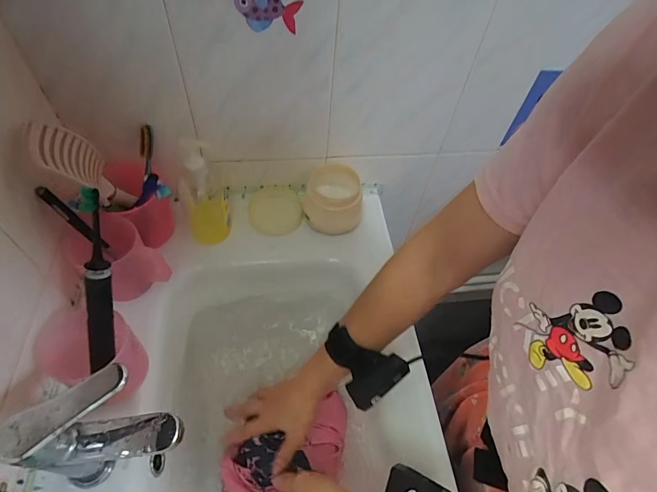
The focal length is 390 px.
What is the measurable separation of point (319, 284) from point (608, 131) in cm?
47.1

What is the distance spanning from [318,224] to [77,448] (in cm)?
41.2

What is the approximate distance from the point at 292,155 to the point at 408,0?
26.5 cm

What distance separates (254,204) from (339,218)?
6.62 inches

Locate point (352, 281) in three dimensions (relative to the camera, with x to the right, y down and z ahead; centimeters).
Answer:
(3.9, 5.9, 63.1)

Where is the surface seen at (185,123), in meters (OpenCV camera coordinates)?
(-0.203, -0.173, 0.546)

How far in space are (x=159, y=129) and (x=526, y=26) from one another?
517mm

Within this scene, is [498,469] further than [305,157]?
No

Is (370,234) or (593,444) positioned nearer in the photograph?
(593,444)

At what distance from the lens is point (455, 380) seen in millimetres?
574

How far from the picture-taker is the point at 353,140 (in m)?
0.611

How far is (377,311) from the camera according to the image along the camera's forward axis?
1.360ft

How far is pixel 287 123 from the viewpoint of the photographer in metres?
0.566

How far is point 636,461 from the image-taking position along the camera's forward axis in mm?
187

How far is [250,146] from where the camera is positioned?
59.2 centimetres

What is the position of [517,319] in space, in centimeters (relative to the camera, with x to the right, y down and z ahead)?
(13.1, 5.1, 26.7)

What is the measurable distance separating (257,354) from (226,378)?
2.12 inches

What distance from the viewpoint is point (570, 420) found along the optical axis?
22.8 cm

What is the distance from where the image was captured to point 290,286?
63.3 centimetres

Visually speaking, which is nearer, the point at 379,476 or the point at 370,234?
the point at 379,476

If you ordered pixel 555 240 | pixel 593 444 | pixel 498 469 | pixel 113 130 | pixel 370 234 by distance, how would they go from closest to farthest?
1. pixel 593 444
2. pixel 555 240
3. pixel 498 469
4. pixel 113 130
5. pixel 370 234

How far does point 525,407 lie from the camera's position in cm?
26.3

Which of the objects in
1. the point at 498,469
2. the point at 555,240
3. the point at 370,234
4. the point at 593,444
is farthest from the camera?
the point at 370,234
